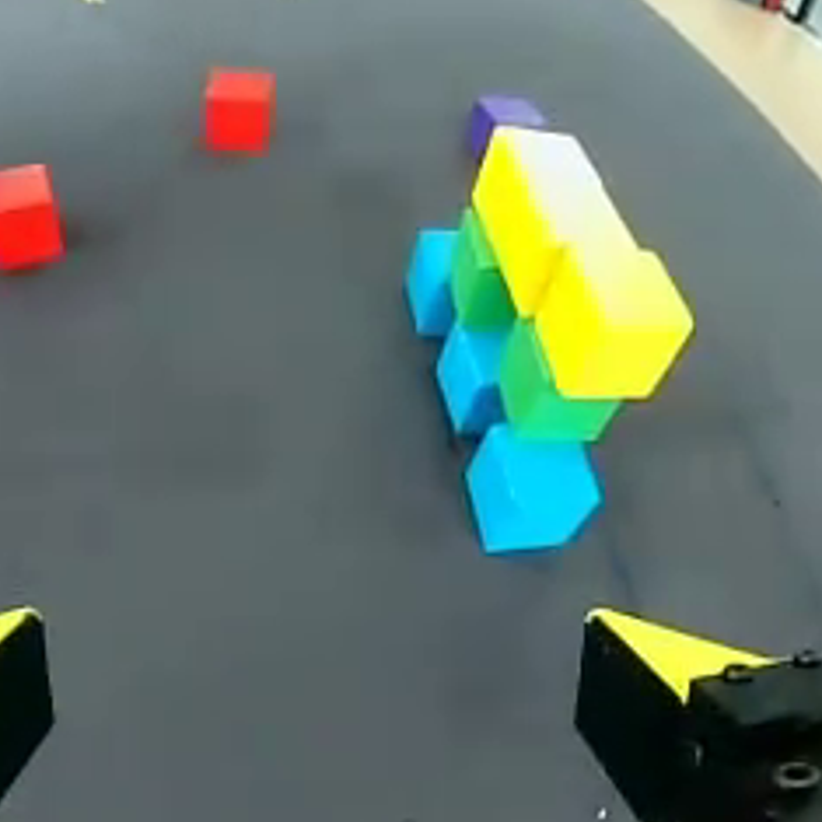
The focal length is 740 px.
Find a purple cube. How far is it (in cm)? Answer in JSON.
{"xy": [494, 110], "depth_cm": 36.3}
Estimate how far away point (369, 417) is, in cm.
25.9
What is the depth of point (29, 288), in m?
0.280
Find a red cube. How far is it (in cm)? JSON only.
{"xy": [19, 194], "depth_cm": 27.3}
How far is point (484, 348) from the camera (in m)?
0.244
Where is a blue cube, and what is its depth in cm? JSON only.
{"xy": [533, 491], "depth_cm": 21.3}
